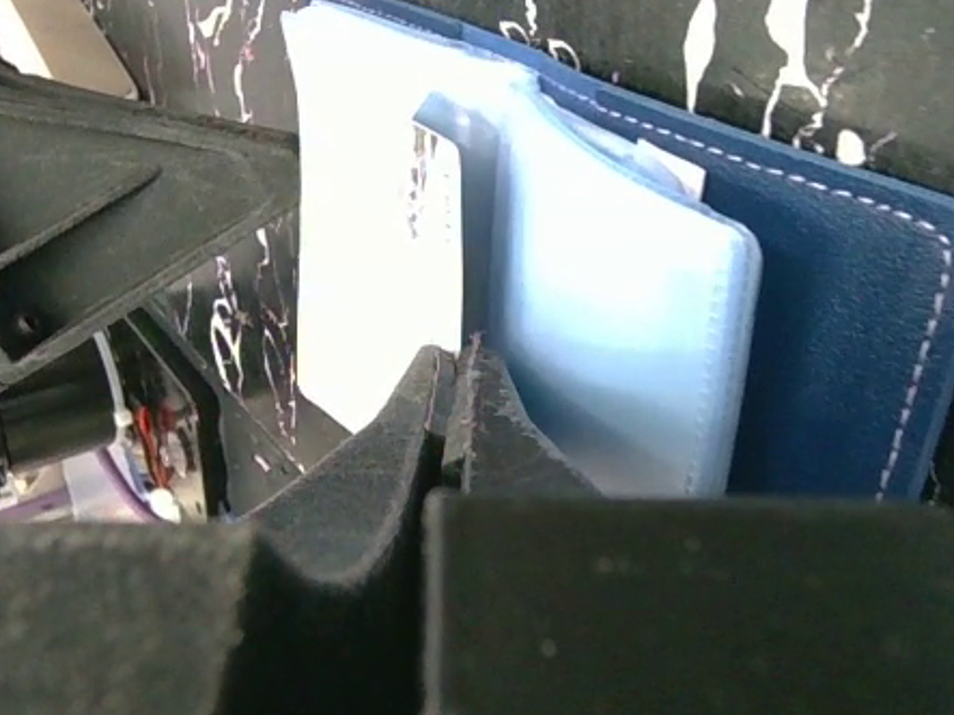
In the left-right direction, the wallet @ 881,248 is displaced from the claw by 5 cm right.
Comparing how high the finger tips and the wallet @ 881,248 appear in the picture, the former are lower.
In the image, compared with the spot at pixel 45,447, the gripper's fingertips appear higher.
